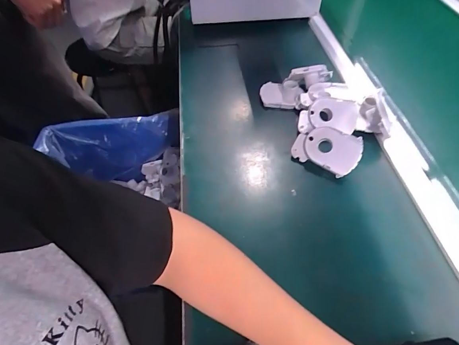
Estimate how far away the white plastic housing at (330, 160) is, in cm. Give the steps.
Edges: (298, 134), (359, 161)
True size ≈ 10.8 cm
Size in pixels = √((359 − 298)² + (161 − 134)²) = 67 px
Focal length ≈ 300 px
Distance = focal length × true size ÷ size in pixels = 300 × 10.8 ÷ 67 = 48.4 cm
